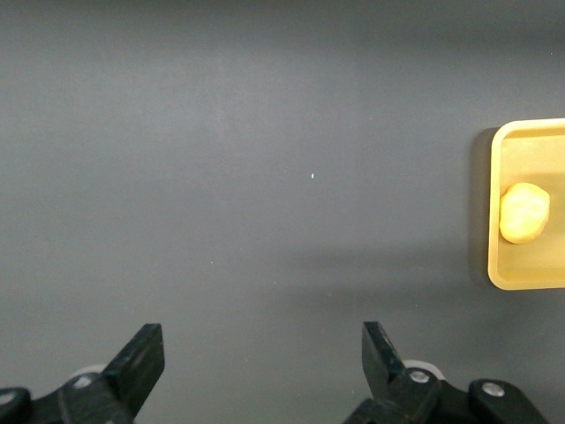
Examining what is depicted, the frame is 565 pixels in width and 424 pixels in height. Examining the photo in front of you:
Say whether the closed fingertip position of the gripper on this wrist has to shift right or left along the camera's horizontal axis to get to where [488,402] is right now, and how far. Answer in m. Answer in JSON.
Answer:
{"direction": "right", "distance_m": 0.066}

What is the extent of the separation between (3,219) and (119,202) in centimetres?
19.7

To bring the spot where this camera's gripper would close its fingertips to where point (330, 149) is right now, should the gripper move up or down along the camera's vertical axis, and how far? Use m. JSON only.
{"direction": "up", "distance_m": 0.167}

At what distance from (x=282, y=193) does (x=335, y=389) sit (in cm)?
35.9

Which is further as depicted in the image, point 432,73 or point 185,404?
point 185,404

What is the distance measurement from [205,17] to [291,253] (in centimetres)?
38.9

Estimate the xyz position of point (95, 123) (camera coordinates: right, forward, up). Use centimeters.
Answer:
(-30.0, 53.8, 14.7)

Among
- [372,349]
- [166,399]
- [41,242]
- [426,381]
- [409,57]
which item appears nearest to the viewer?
[426,381]

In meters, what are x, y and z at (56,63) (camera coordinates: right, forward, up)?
(-0.354, 0.526, 0.237)

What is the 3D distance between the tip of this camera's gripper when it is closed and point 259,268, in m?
0.41

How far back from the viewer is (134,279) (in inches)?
22.63

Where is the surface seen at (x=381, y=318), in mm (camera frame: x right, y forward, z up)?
(164, 581, -175)

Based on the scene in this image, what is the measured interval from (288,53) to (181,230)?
327mm

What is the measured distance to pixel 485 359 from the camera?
1.937 feet

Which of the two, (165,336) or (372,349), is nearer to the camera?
(372,349)

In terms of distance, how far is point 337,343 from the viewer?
588mm

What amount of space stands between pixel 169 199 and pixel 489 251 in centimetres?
51.6

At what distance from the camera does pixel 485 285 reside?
57.1 cm

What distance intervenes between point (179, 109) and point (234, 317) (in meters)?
0.35

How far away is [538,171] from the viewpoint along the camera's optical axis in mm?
539

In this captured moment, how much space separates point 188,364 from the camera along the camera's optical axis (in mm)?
596

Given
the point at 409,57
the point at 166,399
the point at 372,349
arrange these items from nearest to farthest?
the point at 372,349
the point at 409,57
the point at 166,399

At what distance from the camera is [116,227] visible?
56.2cm

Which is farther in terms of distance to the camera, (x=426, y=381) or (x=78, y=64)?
(x=78, y=64)

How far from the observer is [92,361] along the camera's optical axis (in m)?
0.60

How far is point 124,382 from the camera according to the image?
0.12m

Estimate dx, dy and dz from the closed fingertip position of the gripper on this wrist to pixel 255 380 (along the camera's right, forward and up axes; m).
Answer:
(-0.042, 0.435, -0.227)
